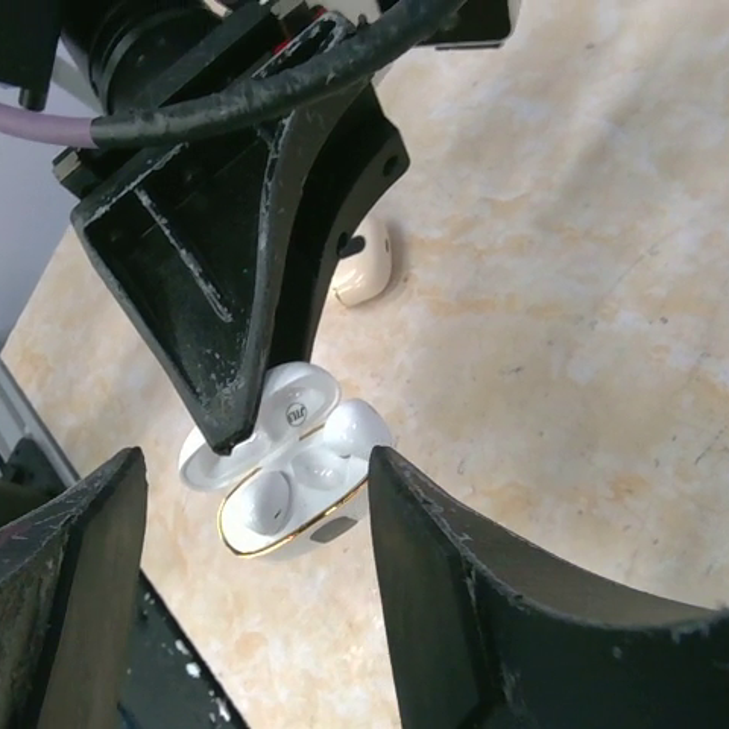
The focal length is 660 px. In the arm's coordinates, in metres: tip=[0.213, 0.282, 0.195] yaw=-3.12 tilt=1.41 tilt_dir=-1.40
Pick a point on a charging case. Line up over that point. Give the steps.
Charging case: at (299, 494)
Spot straight below the gripper: (346, 494)
Offset right in the picture ~ -0.013 m
Offset up in the picture ~ 0.001 m
Picture right, in the arm's axes = (cos(yaw), sin(yaw)) = (cos(-3.12), sin(-3.12)) = (-1.000, -0.022)
Picture up, in the arm's axes = (-sin(yaw), cos(yaw)) = (0.022, -1.000)
Move = offset right * picture right + offset up * picture up = -0.013 * (-1.000, -0.022) + 0.001 * (0.022, -1.000) = (0.013, -0.001) m
Target = tip + move = (0.213, 0.282) + (0.013, -0.001) = (0.226, 0.281) m
Distance to move = sqrt(0.013**2 + (-0.001)**2) = 0.013 m
Lined up before moving (within 0.02 m)? 0.013 < 0.02, so yes
